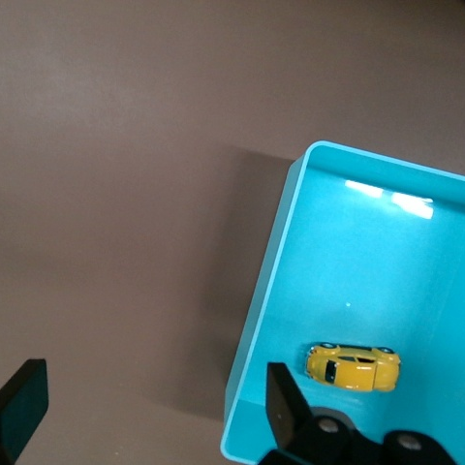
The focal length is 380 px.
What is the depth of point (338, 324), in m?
0.439
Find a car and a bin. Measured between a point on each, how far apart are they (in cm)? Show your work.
Car: at (354, 366), depth ≈ 41.1 cm
Bin: at (264, 292), depth ≈ 35.2 cm
Offset in the image plane ≈ 14.5 cm
Depth offset = 41.1 − 35.2 = 5.9 cm
Straight-line distance = √(offset in the image plane² + depth offset²) = √(14.5² + 5.9²) = 15.7 cm
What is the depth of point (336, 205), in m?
0.421
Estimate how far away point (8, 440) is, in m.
0.117
